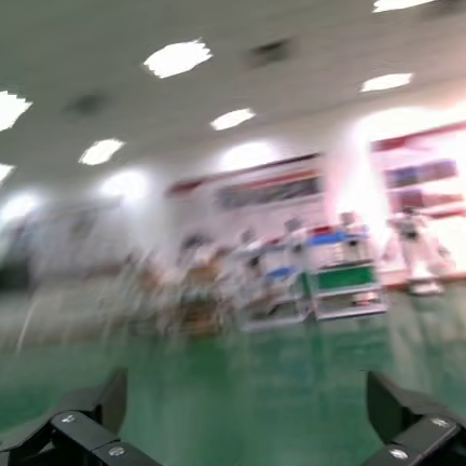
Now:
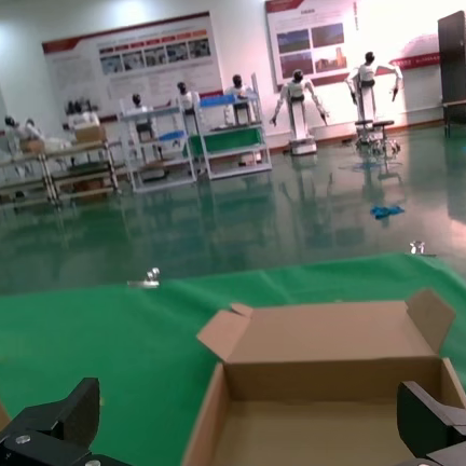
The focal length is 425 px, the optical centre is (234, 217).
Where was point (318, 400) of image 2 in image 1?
out of view
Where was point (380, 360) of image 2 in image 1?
out of view
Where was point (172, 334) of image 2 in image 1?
out of view
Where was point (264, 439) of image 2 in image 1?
out of view
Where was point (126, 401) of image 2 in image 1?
out of view
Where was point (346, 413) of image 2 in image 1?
out of view
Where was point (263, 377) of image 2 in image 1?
out of view
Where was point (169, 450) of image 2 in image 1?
out of view
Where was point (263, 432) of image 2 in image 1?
out of view
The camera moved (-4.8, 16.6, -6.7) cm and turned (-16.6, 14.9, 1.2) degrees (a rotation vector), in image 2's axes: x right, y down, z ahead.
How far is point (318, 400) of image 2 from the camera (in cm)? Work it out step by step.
Match in image 1: out of view, so can't triangulate
Depth by eye: about 46.7 cm
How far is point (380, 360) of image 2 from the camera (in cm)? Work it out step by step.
Match in image 1: out of view, so can't triangulate
Depth by eye: about 45.2 cm
